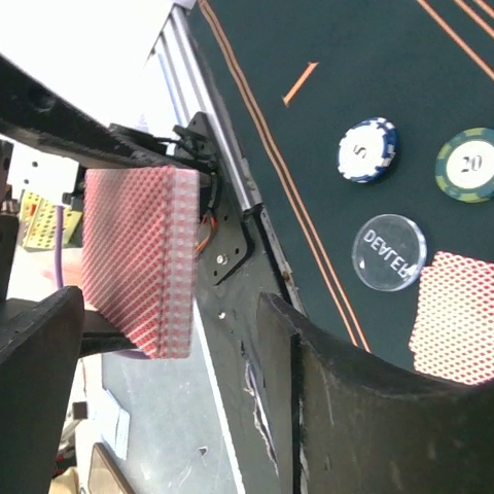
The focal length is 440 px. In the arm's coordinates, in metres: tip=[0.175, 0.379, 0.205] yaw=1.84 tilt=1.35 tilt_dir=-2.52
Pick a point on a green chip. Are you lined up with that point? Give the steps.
Green chip: at (477, 160)
Going straight down, the gripper lands at: (168, 297)
Gap right in the image ~ 0.027 m
Gap up in the image ~ 0.086 m
Image right, in the arm's axes = (cos(yaw), sin(yaw)) = (cos(1.84), sin(1.84)) = (-0.266, 0.964)
Image up, in the arm's axes = (-sin(yaw), cos(yaw)) = (-0.964, -0.266)
Move = gap right * image right + gap up * image up = 0.027 * (-0.266, 0.964) + 0.086 * (-0.964, -0.266) = (-0.090, 0.003) m
Target = tip + move = (0.175, 0.379) + (-0.090, 0.003) = (0.085, 0.382) m
Distance to move = sqrt((-0.090)**2 + 0.003**2) = 0.090 m
Lined up (within 0.02 m)? 0.090 >= 0.02, so no
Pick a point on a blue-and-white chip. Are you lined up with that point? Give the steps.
Blue-and-white chip: at (367, 144)
Going straight down, the gripper lands at: (168, 297)
Gap right in the image ~ -0.034 m (as if seen from straight overhead; perspective puts the point's pixel right of the landing spot)
Gap up in the image ~ 0.121 m
Image right, in the arm's axes = (cos(yaw), sin(yaw)) = (cos(1.84), sin(1.84)) = (-0.266, 0.964)
Image up, in the arm's axes = (-sin(yaw), cos(yaw)) = (-0.964, -0.266)
Move = gap right * image right + gap up * image up = -0.034 * (-0.266, 0.964) + 0.121 * (-0.964, -0.266) = (-0.108, -0.065) m
Target = tip + move = (0.175, 0.379) + (-0.108, -0.065) = (0.067, 0.314) m
Distance to move = sqrt((-0.108)**2 + (-0.065)**2) = 0.126 m
Lined up (within 0.02 m)? 0.126 >= 0.02, so no
